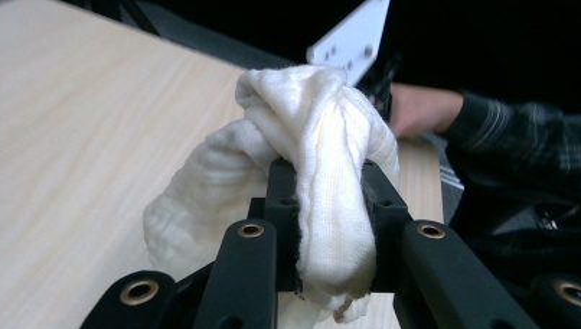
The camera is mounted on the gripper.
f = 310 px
Query: Could you estimate how far the white cloth located at 313,155 is from the camera?
Result: 0.09 m, roughly.
Query: which of the spot at 46,117 and the spot at 261,247 does the camera see from farther away
Result: The spot at 46,117 is deeper.
Query: Say the depth of the spot at 359,139.
Result: Looks like 0.10 m.
Query: Depth order question: does the spot at 25,277 come after the spot at 205,179 going away from the camera? True or false?
Result: True
Query: Find the distance between the spot at 28,253 and the camera.
Result: 0.22 m.
Query: If you stretched a string from the white cloth located at 313,155 straight to the spot at 205,179, how long would it be?
Result: They're about 0.06 m apart.
